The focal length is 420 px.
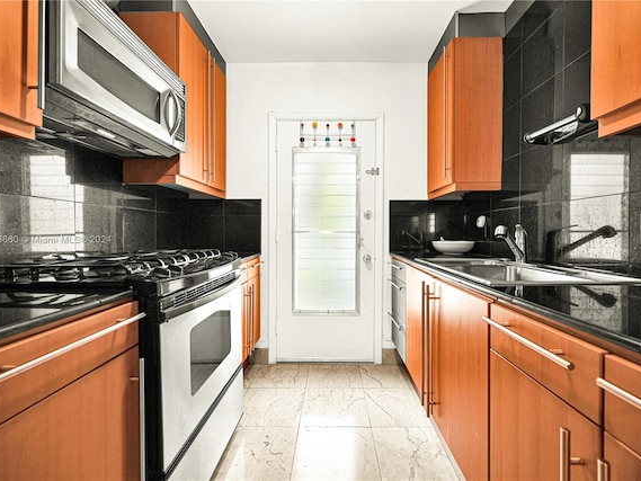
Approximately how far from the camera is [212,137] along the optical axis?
302cm

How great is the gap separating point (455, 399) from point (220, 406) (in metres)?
1.05

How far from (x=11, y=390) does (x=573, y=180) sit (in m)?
2.11

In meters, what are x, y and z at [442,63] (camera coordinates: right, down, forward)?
(0.85, -1.23, 2.92)

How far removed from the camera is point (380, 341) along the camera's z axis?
3.47 metres

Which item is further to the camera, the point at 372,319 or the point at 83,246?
the point at 372,319

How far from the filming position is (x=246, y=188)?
350cm

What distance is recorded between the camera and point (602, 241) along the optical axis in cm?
170

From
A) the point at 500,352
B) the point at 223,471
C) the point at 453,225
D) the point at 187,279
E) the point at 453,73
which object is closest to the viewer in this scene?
the point at 500,352

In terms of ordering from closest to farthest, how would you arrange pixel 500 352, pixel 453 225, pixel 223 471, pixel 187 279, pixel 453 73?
pixel 500 352
pixel 187 279
pixel 223 471
pixel 453 73
pixel 453 225

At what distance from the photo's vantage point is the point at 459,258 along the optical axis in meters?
2.68

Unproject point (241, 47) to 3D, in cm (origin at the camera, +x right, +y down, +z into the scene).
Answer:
(-59, -145, 318)

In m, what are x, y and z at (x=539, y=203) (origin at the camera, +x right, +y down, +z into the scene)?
(1.15, -0.20, 2.19)

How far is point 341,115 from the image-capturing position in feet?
11.3

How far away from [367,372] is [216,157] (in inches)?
79.4

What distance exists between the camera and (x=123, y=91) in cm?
173

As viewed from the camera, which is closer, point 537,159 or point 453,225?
point 537,159

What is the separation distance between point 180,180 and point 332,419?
163cm

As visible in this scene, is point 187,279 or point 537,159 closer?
point 187,279

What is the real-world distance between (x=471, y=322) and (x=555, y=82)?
1328mm

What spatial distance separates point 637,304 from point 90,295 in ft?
4.53

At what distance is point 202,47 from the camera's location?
2.77m

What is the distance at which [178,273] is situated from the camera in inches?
61.6
